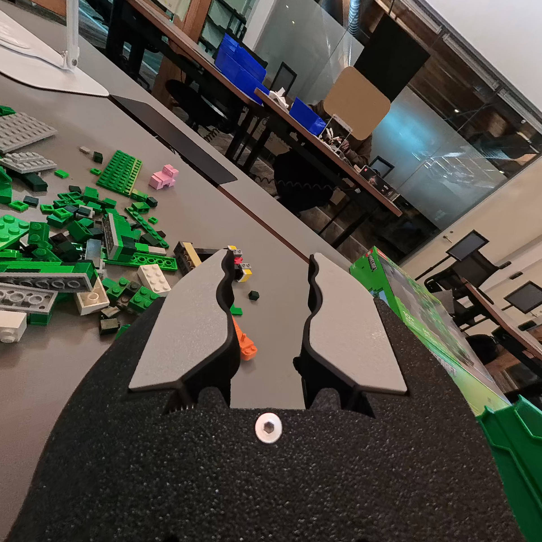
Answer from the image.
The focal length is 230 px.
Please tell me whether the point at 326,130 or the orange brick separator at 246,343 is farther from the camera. The point at 326,130
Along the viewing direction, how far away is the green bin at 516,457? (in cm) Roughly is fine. 17 cm
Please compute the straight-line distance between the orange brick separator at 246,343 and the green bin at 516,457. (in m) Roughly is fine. 0.22 m
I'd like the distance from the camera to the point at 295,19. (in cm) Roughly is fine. 290 cm
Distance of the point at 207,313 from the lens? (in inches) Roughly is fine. 3 in
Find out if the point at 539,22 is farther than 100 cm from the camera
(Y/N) Y
